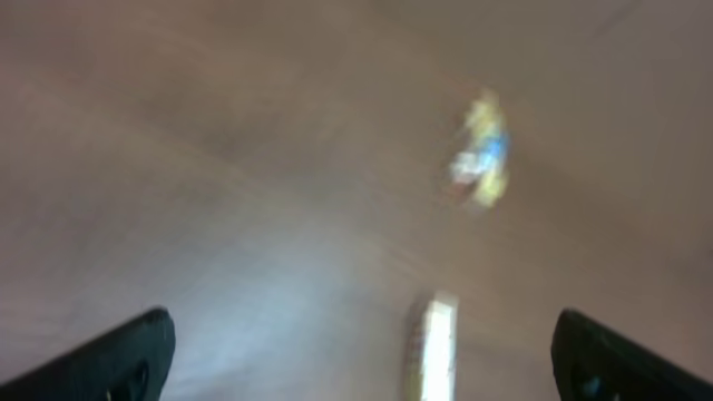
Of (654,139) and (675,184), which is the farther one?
(675,184)

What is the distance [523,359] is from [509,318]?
0.048 meters

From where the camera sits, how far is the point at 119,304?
0.267 metres

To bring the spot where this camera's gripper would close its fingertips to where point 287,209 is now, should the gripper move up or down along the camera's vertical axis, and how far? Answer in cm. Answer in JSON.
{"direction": "up", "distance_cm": 2.5}

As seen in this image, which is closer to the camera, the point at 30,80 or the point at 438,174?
the point at 30,80

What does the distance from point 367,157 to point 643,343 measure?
0.522 metres

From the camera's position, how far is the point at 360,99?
1.516ft

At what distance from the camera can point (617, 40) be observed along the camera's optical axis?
532 millimetres

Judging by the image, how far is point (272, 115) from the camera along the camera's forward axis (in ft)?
1.284

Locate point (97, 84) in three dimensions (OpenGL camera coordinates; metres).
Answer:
(-0.232, 0.104, -0.318)

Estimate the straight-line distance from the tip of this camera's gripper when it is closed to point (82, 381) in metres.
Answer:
0.057

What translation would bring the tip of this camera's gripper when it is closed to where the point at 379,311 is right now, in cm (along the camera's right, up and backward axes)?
(2.2, -7.7, -26.9)

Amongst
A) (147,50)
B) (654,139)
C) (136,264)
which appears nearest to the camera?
(136,264)

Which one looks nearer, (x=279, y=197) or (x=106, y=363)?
(x=106, y=363)

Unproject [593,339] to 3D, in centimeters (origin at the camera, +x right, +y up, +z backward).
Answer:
(5.1, -3.0, -7.8)

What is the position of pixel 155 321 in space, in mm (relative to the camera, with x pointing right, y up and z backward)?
(-48, -29, -86)

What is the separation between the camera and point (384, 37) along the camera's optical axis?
53.5 cm

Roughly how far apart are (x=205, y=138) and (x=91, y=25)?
5.83 inches

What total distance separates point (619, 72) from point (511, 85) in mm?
160

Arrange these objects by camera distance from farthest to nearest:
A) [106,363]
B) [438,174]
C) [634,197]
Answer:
[634,197] → [438,174] → [106,363]

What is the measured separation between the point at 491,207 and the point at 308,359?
325 mm

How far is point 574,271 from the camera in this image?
1.768 ft

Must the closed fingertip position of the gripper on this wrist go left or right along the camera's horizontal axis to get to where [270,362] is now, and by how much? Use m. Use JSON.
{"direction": "left", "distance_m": 0.072}

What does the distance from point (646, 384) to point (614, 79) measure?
0.672 metres

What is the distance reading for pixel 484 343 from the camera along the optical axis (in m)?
0.410

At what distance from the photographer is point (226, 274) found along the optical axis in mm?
310

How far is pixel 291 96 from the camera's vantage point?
1.356 ft
